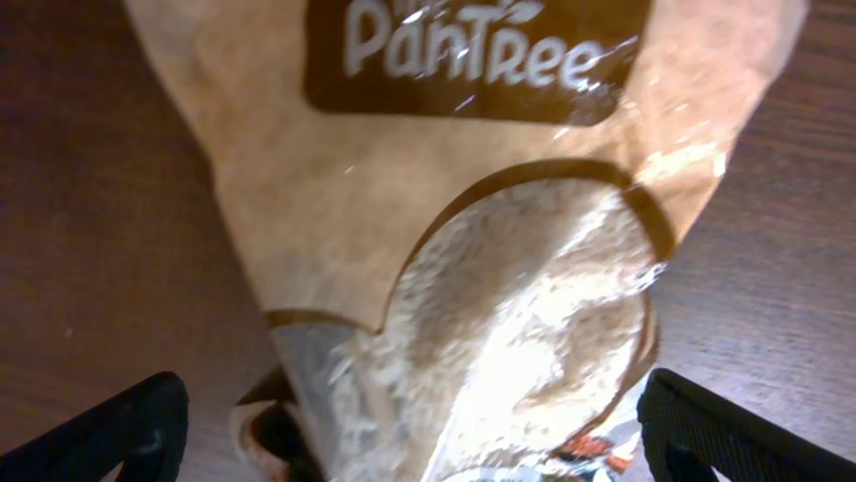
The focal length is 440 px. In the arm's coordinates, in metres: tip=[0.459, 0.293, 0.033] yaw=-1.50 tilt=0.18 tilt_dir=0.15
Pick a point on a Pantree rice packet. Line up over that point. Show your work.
Pantree rice packet: pixel (455, 308)
Where the gripper would land: (425, 365)
Offset right in the image ≈ 0.007 m
Offset up in the image ≈ 0.015 m
Image right, in the arm's axes = (cos(yaw), sin(yaw)) = (cos(-1.50), sin(-1.50)) = (0.071, -0.997)
Image up, in the arm's axes = (-sin(yaw), cos(yaw)) = (0.997, 0.071)
Move = offset right × image right + offset up × image up = 0.007 × (0.071, -0.997) + 0.015 × (0.997, 0.071) = (0.015, -0.006) m
Goal = tip + move = (0.459, 0.293) + (0.015, -0.006) = (0.474, 0.287) m
Distance to move = √(0.015² + (-0.006)²) = 0.016 m
Lined up before moving (within 0.02 m)? 0.016 < 0.02, so yes
